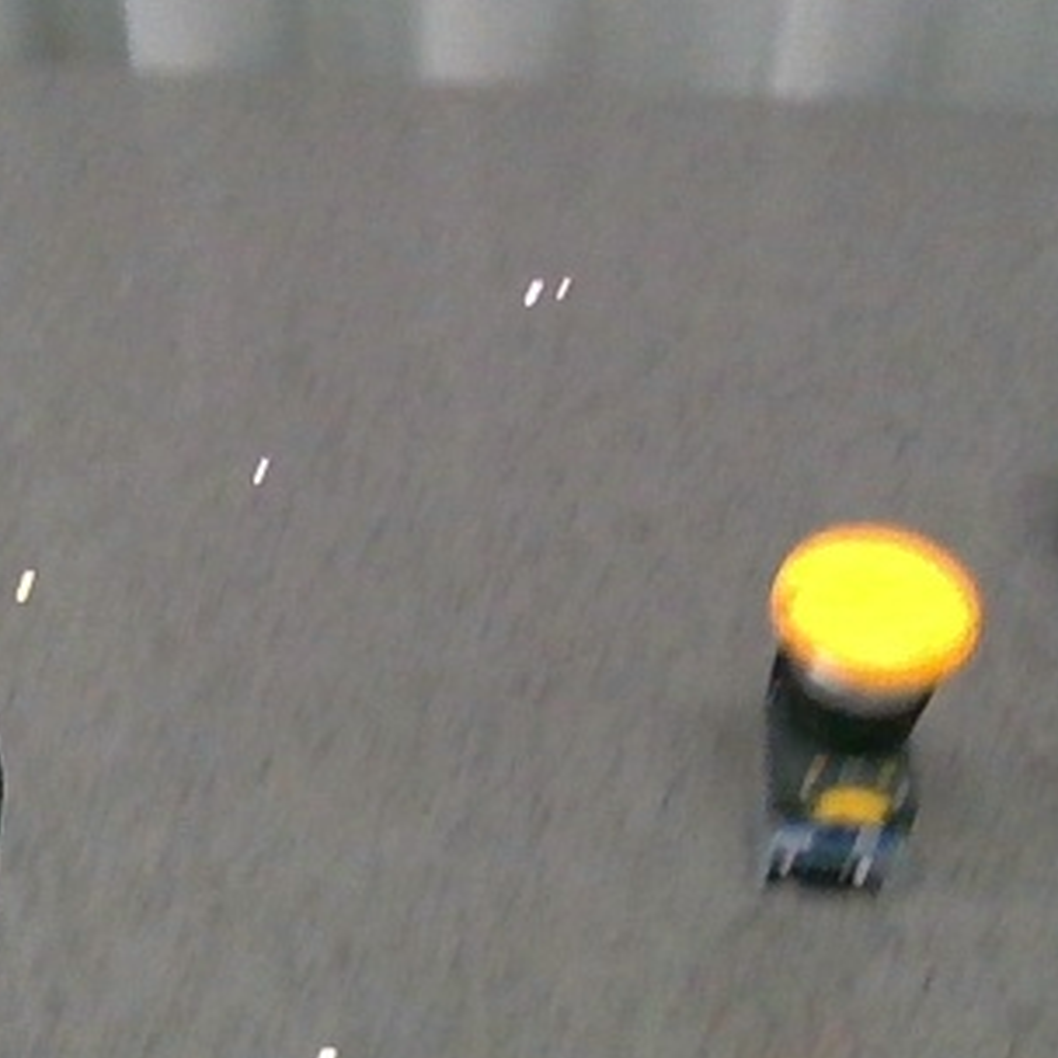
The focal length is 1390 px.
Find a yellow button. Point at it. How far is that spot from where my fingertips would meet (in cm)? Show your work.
Where the fingertips would meet: pixel (542, 735), depth ~ 10.2 cm
Yellow button: pixel (875, 610), depth ~ 26.1 cm
Forward = object depth - fingertip depth = 26.1 - 10.2 = 15.9 cm
Right of the fingertips ~ 7.6 cm
Down from the fingertips ~ 1.0 cm
Distance = sqrt(forward**2 + right**2 + down**2) = sqrt(15.9**2 + 7.6**2 + 1.0**2) = 17.7 cm
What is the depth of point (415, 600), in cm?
37.0
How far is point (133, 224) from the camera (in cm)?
54.8
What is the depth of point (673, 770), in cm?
32.3
